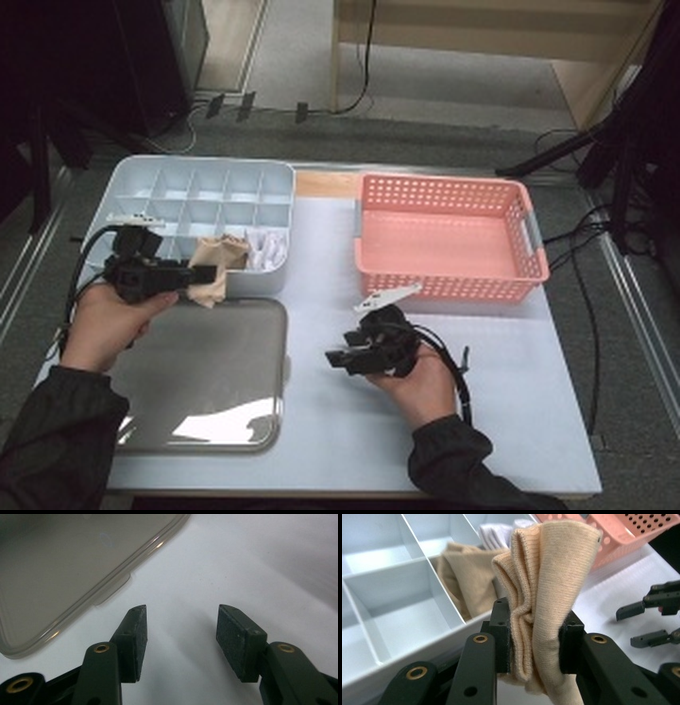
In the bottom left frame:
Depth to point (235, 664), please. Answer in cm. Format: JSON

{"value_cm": 8.0}

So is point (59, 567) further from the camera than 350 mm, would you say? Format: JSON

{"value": false}

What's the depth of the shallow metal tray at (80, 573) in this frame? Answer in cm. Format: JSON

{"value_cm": 17.6}

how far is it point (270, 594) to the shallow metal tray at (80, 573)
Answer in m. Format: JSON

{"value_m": 0.173}

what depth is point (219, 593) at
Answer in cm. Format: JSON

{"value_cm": 13.1}

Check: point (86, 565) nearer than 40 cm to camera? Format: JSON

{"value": true}

